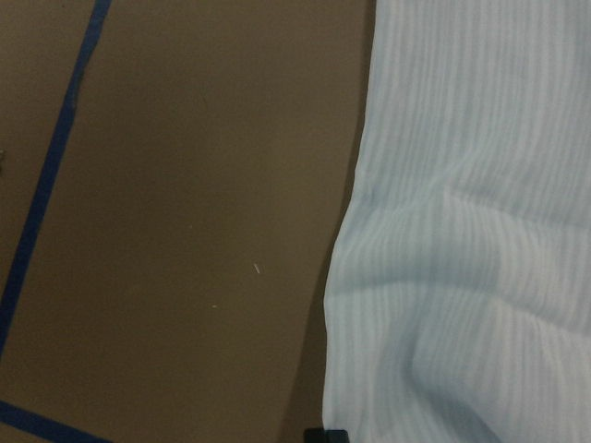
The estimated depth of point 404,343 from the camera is 0.18 m.
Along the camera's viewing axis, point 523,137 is 0.18 m out.
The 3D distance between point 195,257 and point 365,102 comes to 0.11 m.
